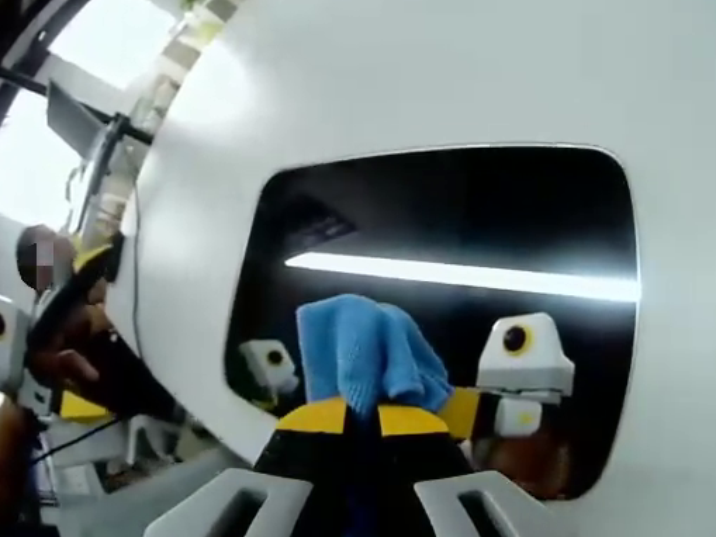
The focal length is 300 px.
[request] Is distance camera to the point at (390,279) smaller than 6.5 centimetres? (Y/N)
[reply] N
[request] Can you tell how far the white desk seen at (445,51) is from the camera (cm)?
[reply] 16.1
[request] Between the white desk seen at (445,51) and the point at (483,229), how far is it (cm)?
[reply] 14.0
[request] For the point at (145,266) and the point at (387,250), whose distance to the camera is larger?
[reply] point at (145,266)
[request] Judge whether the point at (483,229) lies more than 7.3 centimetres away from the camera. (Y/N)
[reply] Y
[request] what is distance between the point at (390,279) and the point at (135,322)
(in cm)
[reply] 36.4
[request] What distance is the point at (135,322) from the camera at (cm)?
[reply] 31.3
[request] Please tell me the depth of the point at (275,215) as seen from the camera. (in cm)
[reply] 19.4
